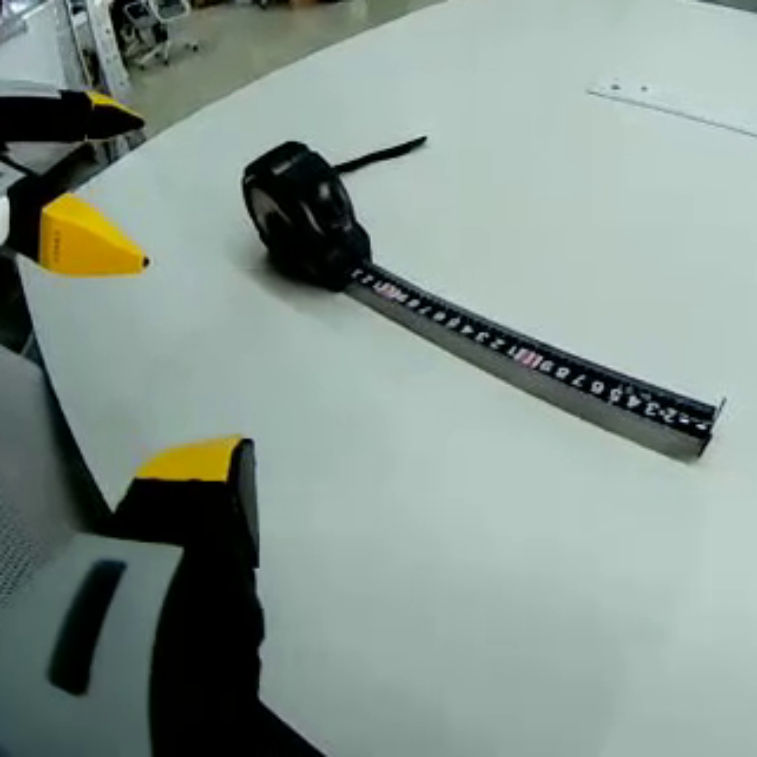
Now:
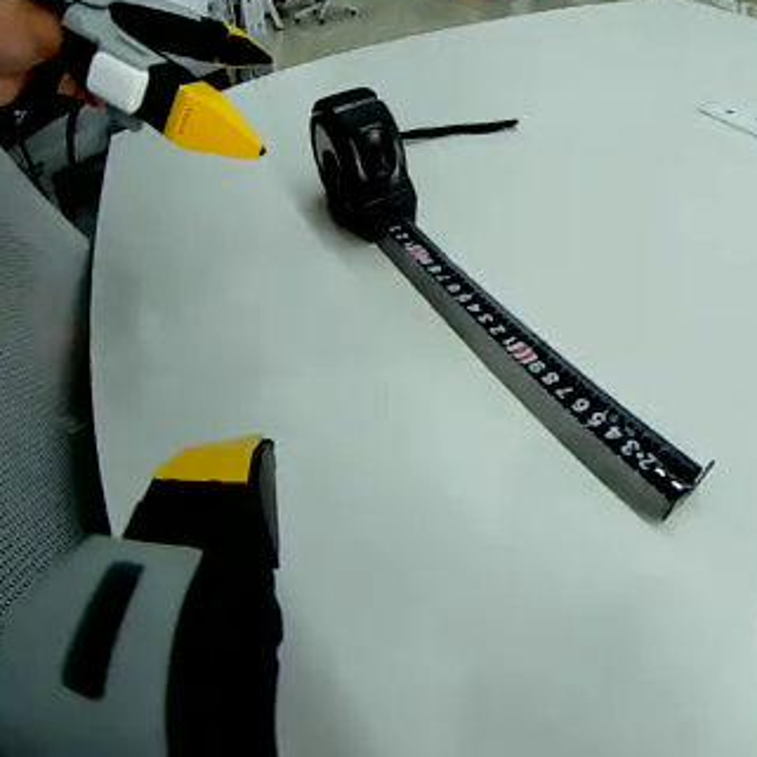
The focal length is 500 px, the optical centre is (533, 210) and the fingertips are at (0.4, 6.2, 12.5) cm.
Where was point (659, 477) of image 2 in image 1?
[685, 425]
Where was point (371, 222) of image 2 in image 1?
[335, 274]
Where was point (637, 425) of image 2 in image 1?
[651, 389]
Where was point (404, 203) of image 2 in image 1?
[360, 247]
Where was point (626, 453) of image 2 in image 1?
[650, 414]
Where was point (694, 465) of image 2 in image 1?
[709, 407]
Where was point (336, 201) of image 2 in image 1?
[286, 259]
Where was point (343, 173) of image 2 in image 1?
[295, 232]
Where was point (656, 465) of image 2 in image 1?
[679, 416]
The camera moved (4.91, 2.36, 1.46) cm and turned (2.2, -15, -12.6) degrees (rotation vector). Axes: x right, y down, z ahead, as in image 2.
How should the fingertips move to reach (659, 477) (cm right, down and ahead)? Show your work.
Same point in image 1: (685, 425)
Lens distortion: noticeable, but triangulation still works here
Corrected for the turn = (685, 425) rotated by (-2.2, 15, 12.6) degrees = (785, 522)
Disparity in x = 785 - 659 = 126 px
Pixels from centre = 785 - 533 = 252 px
Depth = (focal length * move right - pixels from centre * move ahead) / disparity = (500 * 4.91 - 252 * 1.46) / 126 = (2455 - 367.92) / 126 = 2087.08 / 126 = 16.6 cm
Right of the camera ≈ 4.8 cm
Down from the camera ≈ 10.2 cm
From the fingertips = (right, down, depth) - fingertips = (4.8, 10.2, 16.6) - (0.4, 6.2, 12.5) = (4.4, 4.0, 4.1) cm
If I closed now, would that point be between the fingertips? no
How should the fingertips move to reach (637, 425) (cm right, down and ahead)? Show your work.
Same point in image 1: (651, 389)
Lens distortion: noticeable, but triangulation still works here
Corrected for the turn = (651, 389) rotated by (-2.2, 15, 12.6) degrees = (753, 468)
Disparity in x = 753 - 637 = 116 px
Pixels from centre = 753 - 533 = 220 px
Depth = (focal length * move right - pixels from centre * move ahead) / disparity = (500 * 4.91 - 220 * 1.46) / 116 = (2455 - 321.2) / 116 = 2133.8 / 116 = 18.4 cm
Right of the camera ≈ 4.2 cm
Down from the camera ≈ 8.6 cm
From the fingertips = (right, down, depth) - fingertips = (4.2, 8.6, 18.4) - (0.4, 6.2, 12.5) = (3.8, 2.4, 5.9) cm
If I closed now, would that point be between the fingertips? no
